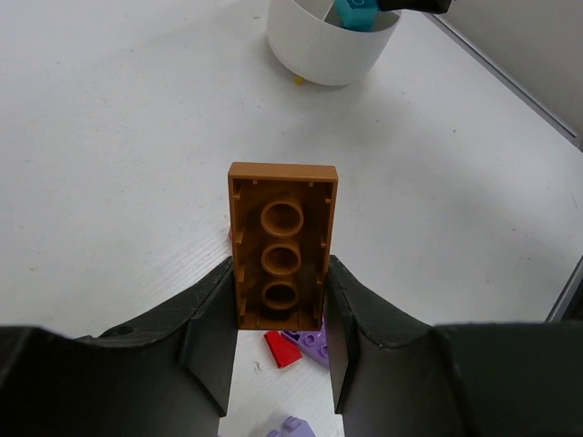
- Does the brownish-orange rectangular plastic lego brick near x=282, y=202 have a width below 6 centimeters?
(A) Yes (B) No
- A
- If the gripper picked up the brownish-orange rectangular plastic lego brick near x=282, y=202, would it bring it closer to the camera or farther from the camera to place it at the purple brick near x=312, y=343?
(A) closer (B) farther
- B
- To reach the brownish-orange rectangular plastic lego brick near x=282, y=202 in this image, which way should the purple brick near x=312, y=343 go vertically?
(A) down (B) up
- B
